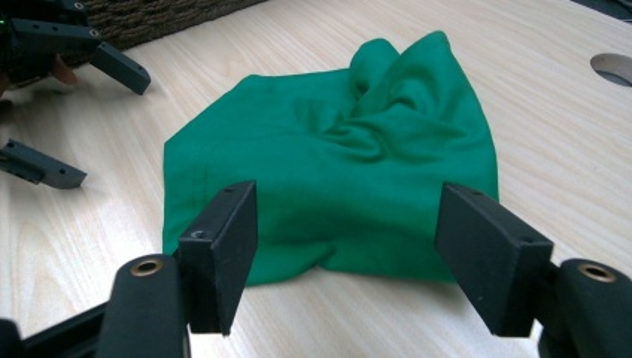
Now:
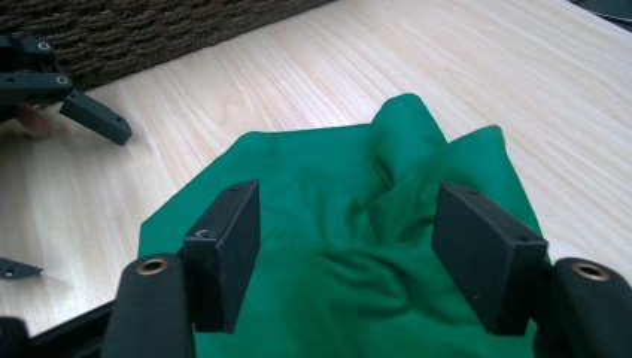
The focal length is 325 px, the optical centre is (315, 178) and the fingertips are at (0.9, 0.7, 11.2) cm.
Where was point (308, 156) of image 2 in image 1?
[300, 93]
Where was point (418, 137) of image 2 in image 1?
[386, 59]
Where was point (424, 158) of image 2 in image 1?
[390, 66]
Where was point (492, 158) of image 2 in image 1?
[439, 50]
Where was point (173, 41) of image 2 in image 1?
[179, 13]
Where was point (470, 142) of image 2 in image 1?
[422, 44]
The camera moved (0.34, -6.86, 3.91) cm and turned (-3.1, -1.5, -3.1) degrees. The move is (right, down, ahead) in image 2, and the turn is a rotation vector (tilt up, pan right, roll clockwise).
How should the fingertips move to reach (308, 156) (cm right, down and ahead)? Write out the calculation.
In image 1: (300, 93)
Lens distortion: small
Corrected for the turn = (300, 93) rotated by (3.1, 1.5, 3.1) degrees = (314, 74)
Parallax in y = 74 - 156 = -82 px
Pixels from centre = 74 - 178 = -104 px
Depth = (focal length × move down - pixels from centre × move ahead) / parallax = (325 × (-6.86) - (-104) × 3.91) / (-82) = (-2229.5 - (-406.64)) / (-82) = -1822.86 / (-82) = 22.2 cm
Right of the camera = (x - centre x) × depth / focal length = (308 - 315) × 22.2 / 325 = -0.5 cm
Down from the camera = (y - centre y) × depth / focal length = (156 - 178) × 22.2 / 325 = -1.5 cm
Offset = (right, down, depth) - fingertips = (-0.5, -1.5, 22.2) - (0.9, 0.7, 11.2) = (-1.4, -2.2, 11.0) cm
Would closing now pinch that exact spot? no
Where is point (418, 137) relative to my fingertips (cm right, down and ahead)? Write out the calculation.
In image 1: (386, 59)
Lens distortion: small
Corrected for the turn = (386, 59) rotated by (3.1, 1.5, 3.1) degrees = (404, 42)
Parallax in y = 42 - 137 = -95 px
Pixels from centre = 42 - 178 = -136 px
Depth = (focal length × move down - pixels from centre × move ahead) / parallax = (325 × (-6.86) - (-136) × 3.91) / (-95) = (-2229.5 - (-531.76)) / (-95) = -1697.74 / (-95) = 17.9 cm
Right of the camera = (x - centre x) × depth / focal length = (418 - 315) × 17.9 / 325 = 5.7 cm
Down from the camera = (y - centre y) × depth / focal length = (137 - 178) × 17.9 / 325 = -2.3 cm
Offset = (right, down, depth) - fingertips = (5.7, -2.3, 17.9) - (0.9, 0.7, 11.2) = (4.8, -3.0, 6.7) cm
Would closing now pinch that exact spot? no
